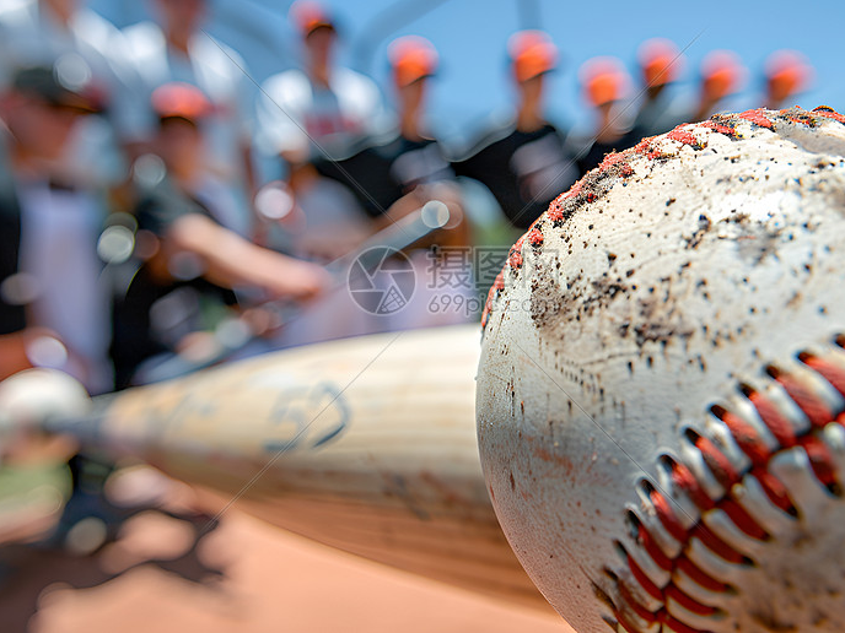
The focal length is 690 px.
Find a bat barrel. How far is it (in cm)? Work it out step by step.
Pixel: (335, 450)
Edges: (52, 421), (486, 491)
Apparent span = sqrt((486 - 52)^2 + (491 - 421)^2) = 440 px
Actual span ≈ 22.0 cm
Distance from the camera = focal length * actual span / apparent span = 690 * 22.0 / 440 = 34.5 cm
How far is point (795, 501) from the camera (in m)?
0.197
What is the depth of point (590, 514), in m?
0.223
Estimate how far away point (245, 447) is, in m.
0.362
